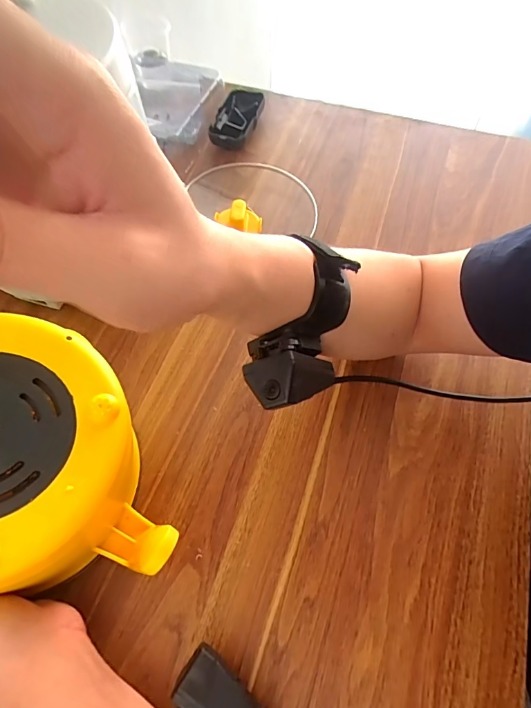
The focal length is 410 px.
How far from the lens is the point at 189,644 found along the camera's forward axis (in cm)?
29.0

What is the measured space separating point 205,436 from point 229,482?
0.046m

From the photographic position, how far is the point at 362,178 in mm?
530

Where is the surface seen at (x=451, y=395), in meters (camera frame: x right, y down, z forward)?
(0.167, 0.037, 0.366)

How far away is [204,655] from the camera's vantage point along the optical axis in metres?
0.255

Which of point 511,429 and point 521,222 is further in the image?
point 521,222

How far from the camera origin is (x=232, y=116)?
587 mm

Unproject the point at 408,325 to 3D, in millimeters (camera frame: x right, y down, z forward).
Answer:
(110, -22, 314)

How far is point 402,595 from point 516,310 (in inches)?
8.66

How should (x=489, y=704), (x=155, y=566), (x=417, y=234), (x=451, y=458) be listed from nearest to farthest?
(x=155, y=566), (x=489, y=704), (x=451, y=458), (x=417, y=234)

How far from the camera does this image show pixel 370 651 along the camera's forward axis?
0.944 feet

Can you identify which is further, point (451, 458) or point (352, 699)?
point (451, 458)

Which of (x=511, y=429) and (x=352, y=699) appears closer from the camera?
(x=352, y=699)

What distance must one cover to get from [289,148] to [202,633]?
0.574 meters

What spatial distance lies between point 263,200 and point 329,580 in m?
0.448

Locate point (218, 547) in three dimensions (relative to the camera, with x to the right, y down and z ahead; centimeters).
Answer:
(-3.7, 15.2, 32.0)

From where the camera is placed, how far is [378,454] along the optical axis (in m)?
0.353

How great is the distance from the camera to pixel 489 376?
1.268 ft

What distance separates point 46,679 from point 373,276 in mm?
317

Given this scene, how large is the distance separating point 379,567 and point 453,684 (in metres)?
0.082

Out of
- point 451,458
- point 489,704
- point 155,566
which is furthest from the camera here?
point 451,458

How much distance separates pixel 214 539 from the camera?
32.3 cm

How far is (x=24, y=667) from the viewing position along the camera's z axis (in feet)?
0.736
